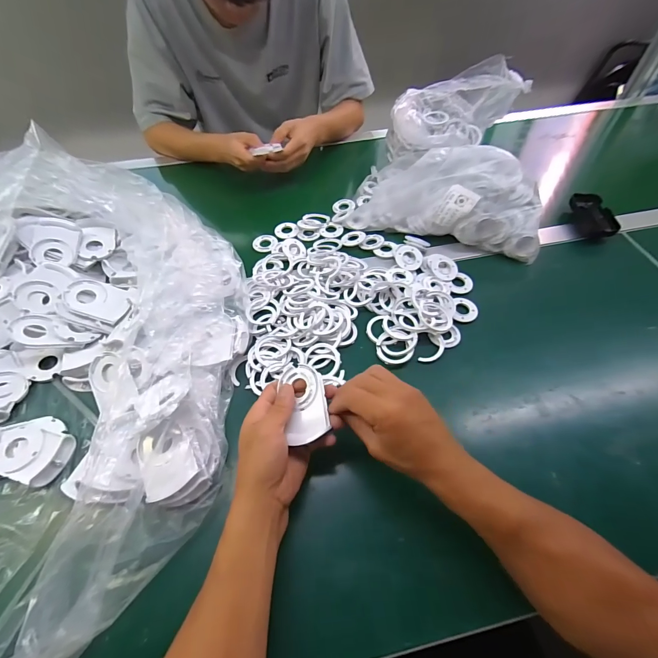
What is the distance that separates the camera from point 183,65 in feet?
2.302

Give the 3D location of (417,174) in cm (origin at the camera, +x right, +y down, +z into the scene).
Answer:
(15.7, -27.4, 59.4)

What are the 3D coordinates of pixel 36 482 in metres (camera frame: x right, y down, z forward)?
(-0.327, 0.172, 0.379)

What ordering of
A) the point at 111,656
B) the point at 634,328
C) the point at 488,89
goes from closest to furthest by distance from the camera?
1. the point at 111,656
2. the point at 634,328
3. the point at 488,89

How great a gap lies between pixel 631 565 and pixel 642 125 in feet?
5.058

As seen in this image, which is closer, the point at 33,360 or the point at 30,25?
the point at 33,360

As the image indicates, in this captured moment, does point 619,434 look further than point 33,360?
No

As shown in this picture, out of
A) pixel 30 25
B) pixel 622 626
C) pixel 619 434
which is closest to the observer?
pixel 622 626

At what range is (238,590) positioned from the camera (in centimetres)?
27.9

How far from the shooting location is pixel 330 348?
1.514ft

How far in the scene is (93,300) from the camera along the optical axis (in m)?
0.491

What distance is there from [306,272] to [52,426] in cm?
40.0

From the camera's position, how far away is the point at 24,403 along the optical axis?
444 mm

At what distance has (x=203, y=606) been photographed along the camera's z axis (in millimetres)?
279

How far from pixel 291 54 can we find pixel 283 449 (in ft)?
2.649

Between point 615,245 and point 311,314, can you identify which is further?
point 615,245

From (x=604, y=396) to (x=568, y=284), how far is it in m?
0.192

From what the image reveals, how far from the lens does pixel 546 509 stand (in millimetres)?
301

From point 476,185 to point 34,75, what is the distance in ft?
6.079

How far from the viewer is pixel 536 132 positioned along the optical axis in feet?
6.306

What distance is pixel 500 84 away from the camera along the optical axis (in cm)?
63.6

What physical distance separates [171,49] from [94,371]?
0.665 m

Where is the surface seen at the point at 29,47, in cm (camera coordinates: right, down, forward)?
(-118.4, -111.4, 132.6)
